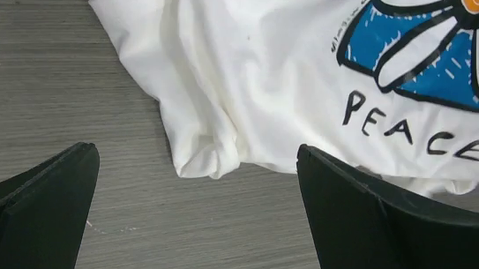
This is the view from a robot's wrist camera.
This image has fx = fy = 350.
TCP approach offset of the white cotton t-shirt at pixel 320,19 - 128 millimetres
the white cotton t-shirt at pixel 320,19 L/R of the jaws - Right
